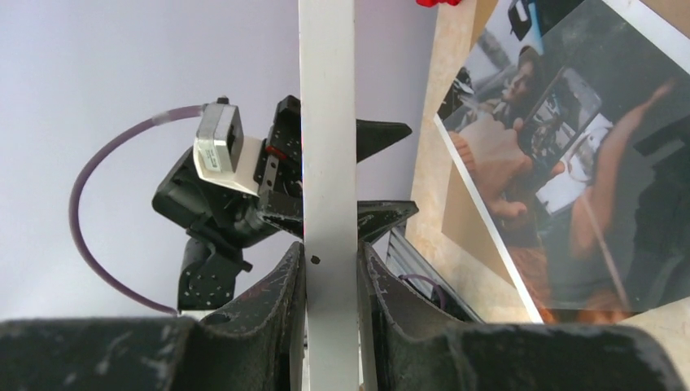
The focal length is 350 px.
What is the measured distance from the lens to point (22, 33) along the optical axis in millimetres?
507

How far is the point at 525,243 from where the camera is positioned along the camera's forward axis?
0.445 meters

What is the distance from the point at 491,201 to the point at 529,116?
0.422ft

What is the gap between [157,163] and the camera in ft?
2.050

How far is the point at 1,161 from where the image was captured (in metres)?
0.560

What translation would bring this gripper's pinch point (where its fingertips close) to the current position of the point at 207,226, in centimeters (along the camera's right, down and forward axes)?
(-13.6, 0.8, 21.0)

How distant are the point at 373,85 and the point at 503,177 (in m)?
0.326

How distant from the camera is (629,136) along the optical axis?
32.2cm

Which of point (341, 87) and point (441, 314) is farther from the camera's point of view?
point (341, 87)

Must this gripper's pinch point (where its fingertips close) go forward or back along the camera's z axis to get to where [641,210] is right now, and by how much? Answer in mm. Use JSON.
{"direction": "forward", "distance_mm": 167}

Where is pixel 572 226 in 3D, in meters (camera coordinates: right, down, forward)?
(0.249, 0.031, 0.382)

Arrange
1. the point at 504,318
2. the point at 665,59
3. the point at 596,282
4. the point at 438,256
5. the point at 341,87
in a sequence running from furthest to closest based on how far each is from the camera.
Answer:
the point at 438,256
the point at 504,318
the point at 596,282
the point at 665,59
the point at 341,87

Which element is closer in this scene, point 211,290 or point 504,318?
point 211,290

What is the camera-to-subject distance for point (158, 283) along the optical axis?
0.710m

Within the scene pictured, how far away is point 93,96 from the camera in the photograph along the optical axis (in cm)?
55.9

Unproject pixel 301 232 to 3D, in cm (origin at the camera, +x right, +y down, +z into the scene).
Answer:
(-3.5, 2.8, 28.3)

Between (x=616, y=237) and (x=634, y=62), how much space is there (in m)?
0.163

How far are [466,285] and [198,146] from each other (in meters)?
0.472

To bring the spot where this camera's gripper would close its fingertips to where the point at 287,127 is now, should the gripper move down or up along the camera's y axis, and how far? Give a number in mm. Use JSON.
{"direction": "up", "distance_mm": 86}

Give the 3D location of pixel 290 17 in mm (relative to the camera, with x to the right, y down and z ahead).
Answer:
(-95, -309, 601)

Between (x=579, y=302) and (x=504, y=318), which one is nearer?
(x=579, y=302)

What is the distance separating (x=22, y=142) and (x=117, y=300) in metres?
0.328

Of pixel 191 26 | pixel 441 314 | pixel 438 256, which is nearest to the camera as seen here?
pixel 441 314

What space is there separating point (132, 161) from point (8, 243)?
0.257 metres

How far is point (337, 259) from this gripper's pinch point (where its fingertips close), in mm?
26

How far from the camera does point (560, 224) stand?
0.397 meters

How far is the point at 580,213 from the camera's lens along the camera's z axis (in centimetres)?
37.2
